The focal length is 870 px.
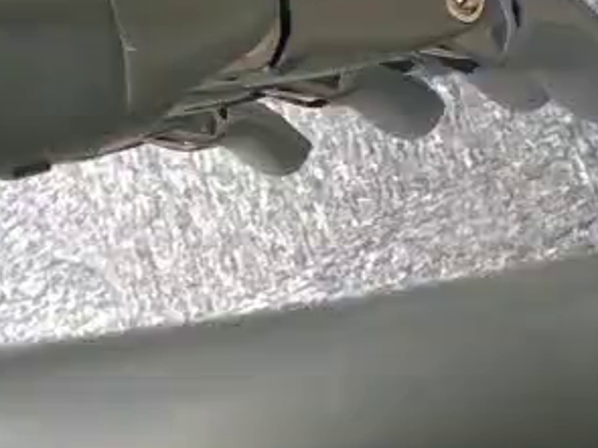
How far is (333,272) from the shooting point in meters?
0.688

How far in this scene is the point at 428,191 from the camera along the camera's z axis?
25.76 inches

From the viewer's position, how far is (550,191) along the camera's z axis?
60.4 centimetres

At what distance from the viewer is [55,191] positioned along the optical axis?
86.4 centimetres

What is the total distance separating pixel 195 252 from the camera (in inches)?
30.07

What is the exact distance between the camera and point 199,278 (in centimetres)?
75.8

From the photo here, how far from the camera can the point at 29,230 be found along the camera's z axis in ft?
2.880

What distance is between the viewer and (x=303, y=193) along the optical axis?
713mm
